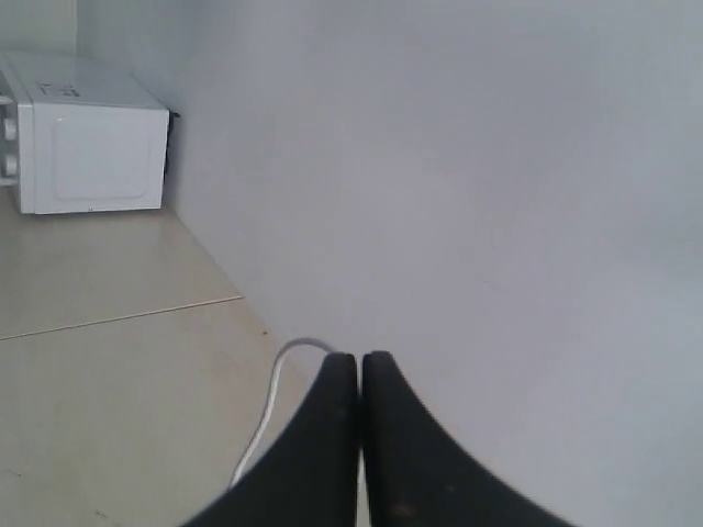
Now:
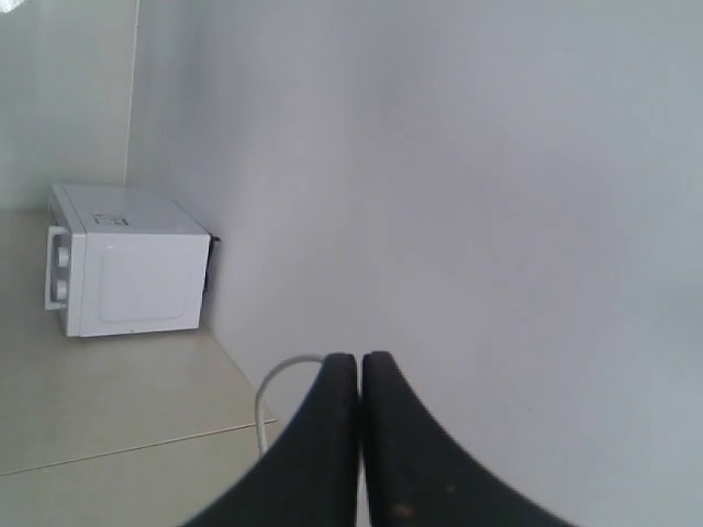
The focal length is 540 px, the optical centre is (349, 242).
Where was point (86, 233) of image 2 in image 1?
[32, 103]
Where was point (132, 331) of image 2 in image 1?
[91, 209]
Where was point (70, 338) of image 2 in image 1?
[25, 215]
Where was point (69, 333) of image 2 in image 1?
[23, 210]
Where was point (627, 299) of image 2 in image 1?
[596, 176]
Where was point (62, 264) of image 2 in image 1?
[9, 137]
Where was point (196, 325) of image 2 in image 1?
[158, 205]
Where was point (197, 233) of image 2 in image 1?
[154, 108]
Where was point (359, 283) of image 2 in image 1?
[326, 163]
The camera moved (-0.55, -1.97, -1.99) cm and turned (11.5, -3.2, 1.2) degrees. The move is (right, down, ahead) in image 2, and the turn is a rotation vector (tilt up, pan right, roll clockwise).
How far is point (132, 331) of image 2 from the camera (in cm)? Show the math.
In image 1: (91, 209)
Lens distortion: small
Corrected for the turn = (91, 209) rotated by (-11.5, 3.2, -1.2) degrees = (126, 322)
Disparity in y = 322 − 331 = -9 px, too small to triangulate
Estimated depth ≈ 129.6 cm
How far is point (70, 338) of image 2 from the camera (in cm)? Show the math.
In image 1: (25, 215)
Lens distortion: small
Corrected for the turn = (25, 215) rotated by (-11.5, 3.2, -1.2) degrees = (62, 330)
Disparity in x = 62 − 70 = -8 px, too small to triangulate
Estimated depth ≈ 124.4 cm
